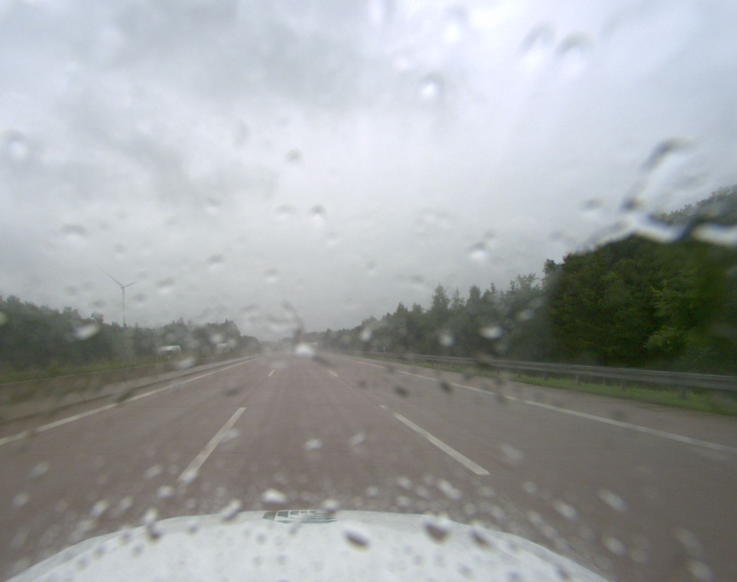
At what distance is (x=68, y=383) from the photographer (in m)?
10.4

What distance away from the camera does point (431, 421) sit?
29.0ft

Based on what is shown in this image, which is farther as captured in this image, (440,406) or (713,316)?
(713,316)

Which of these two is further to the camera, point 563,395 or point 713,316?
point 713,316

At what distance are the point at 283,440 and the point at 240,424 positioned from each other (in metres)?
1.69

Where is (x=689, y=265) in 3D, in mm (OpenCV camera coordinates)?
(18274, -1211, 29983)

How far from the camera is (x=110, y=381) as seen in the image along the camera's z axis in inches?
519

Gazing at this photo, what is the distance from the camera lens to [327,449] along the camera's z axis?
6.30 meters

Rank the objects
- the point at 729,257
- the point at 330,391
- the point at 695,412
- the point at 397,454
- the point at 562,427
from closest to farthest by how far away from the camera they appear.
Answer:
the point at 397,454 < the point at 562,427 < the point at 695,412 < the point at 330,391 < the point at 729,257

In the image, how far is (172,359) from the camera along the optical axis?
21.3 metres

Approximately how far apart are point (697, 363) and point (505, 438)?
24023 millimetres

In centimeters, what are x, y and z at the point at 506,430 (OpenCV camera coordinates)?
(234, 243, 810)

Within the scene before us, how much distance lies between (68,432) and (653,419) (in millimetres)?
11198

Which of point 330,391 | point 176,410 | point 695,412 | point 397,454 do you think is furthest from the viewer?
point 330,391

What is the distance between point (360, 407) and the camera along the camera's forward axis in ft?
35.2

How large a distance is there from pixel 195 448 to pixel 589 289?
3736cm

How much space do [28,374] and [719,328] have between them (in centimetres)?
3286

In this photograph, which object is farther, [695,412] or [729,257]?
[729,257]

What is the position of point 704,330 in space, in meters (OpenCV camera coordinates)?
(17.71, 2.33, 27.43)

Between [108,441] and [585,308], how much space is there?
39105mm

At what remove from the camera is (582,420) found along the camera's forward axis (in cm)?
950

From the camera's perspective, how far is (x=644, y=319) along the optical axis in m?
34.0

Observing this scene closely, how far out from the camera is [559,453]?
6433 mm
